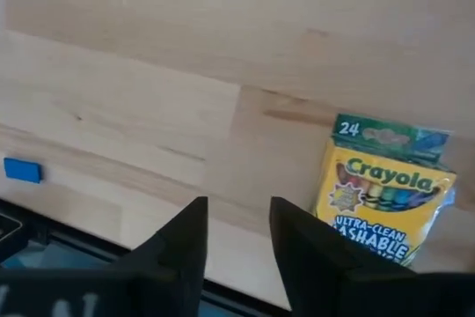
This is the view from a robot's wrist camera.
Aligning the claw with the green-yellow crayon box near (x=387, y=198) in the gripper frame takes 0.10 meters to the right and 0.03 meters down.
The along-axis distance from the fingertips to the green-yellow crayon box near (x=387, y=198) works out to 0.07 meters.
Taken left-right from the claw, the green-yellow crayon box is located 0.10 meters to the right.
